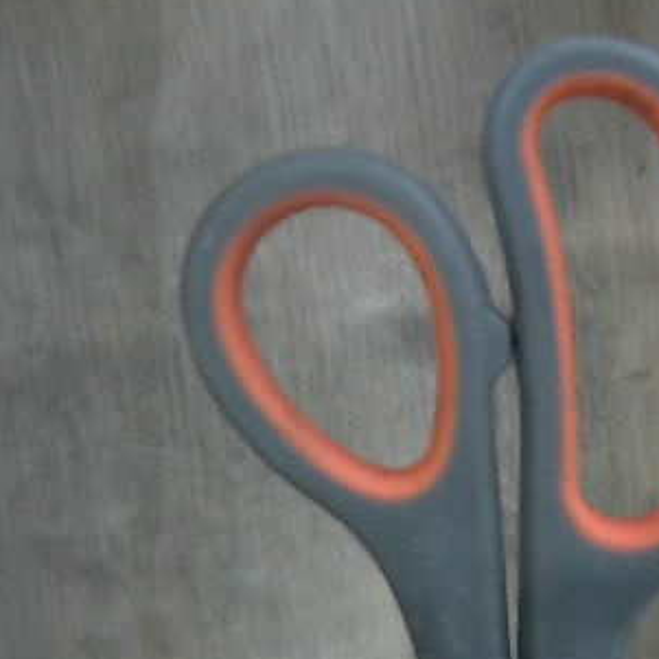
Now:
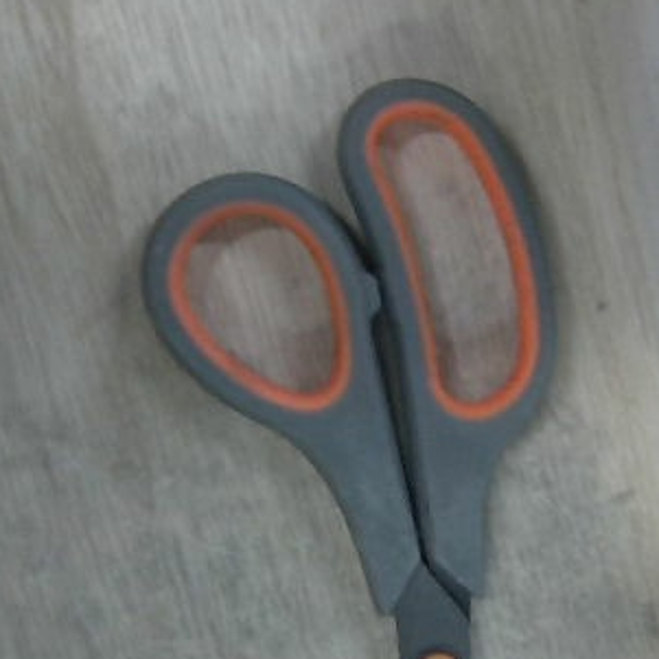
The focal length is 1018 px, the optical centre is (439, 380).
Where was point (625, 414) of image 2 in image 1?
[653, 288]
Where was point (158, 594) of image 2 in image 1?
[148, 394]
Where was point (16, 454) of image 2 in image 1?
[25, 227]
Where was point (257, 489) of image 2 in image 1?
[262, 303]
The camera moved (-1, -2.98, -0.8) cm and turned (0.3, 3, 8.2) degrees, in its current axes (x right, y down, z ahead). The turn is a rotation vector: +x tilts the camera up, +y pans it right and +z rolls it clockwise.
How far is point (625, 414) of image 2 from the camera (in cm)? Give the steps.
Same point in image 1: (653, 288)
Lens distortion: small
With the camera's turn undone = (653, 288) rotated by (-0.3, -3, -8.2) degrees = (583, 269)
Shift in y = 269 - 414 = -145 px
Pixels from centre = 269 - 380 = -111 px
Depth = (focal length * move down - pixels from centre * move ahead) / shift = (1018 * (-2.98) - (-111) * (-0.8)) / (-145) = (-3033.64 - 88.8) / (-145) = -3122.44 / (-145) = 21.5 cm
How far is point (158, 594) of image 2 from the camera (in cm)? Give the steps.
Same point in image 1: (148, 394)
Lens distortion: small
With the camera's turn undone = (148, 394) rotated by (-0.3, -3, -8.2) degrees = (95, 445)
Shift in y = 445 - 594 = -149 px
Pixels from centre = 445 - 380 = 65 px
Depth = (focal length * move down - pixels from centre * move ahead) / shift = (1018 * (-2.98) - 65 * (-0.8)) / (-149) = (-3033.64 - (-52)) / (-149) = -2981.64 / (-149) = 20.0 cm
